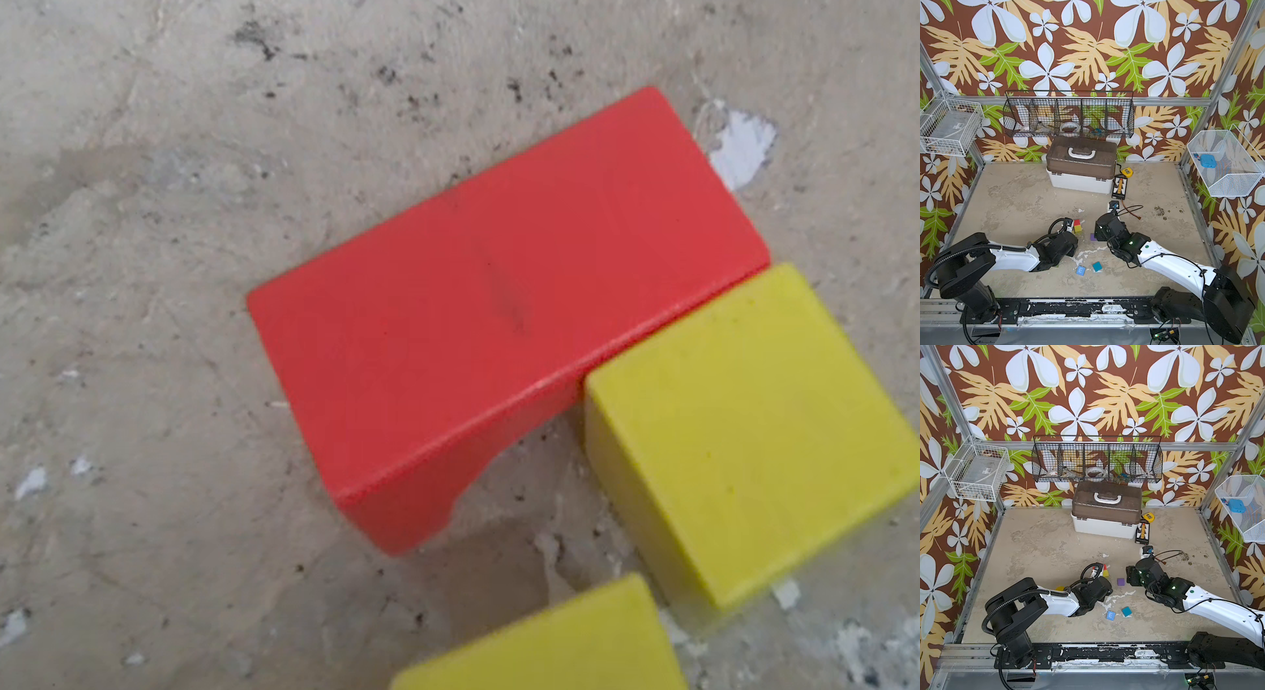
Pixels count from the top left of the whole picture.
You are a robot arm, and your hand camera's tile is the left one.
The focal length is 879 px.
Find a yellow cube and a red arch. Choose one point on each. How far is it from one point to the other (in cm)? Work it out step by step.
Yellow cube: at (755, 433), depth ≈ 10.1 cm
Red arch: at (509, 300), depth ≈ 10.7 cm
Gap across the image ≈ 3.2 cm
Depth gap = 10.7 − 10.1 = 0.6 cm
Straight-line distance = √(gap across the image² + depth gap²) = √(3.2² + 0.6²) = 3.3 cm
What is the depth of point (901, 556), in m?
0.13
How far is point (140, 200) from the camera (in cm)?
14.8
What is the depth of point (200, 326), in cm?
13.9
